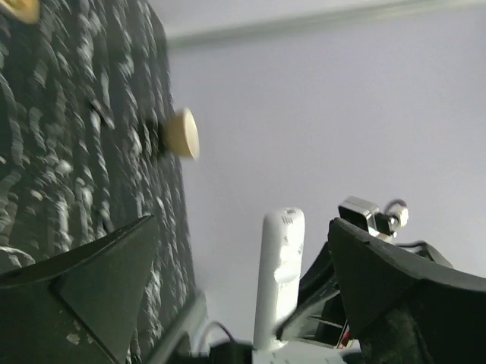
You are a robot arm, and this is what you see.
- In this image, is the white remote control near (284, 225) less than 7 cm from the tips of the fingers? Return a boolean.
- false
